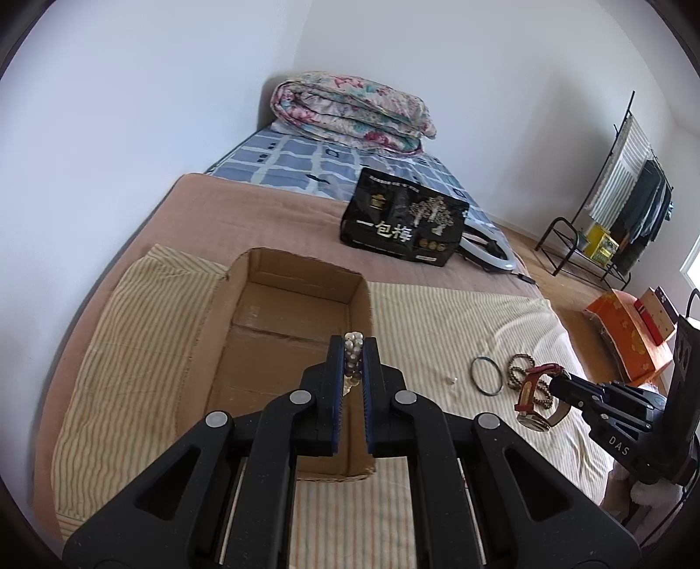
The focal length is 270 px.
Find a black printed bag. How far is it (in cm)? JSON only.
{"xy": [392, 216], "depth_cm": 49.0}
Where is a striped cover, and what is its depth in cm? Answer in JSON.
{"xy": [132, 374], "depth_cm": 21.5}
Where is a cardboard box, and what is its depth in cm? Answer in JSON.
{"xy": [278, 309], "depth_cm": 34.6}
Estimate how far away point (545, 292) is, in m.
1.374
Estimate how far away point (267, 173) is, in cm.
67.7
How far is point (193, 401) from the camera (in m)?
0.197
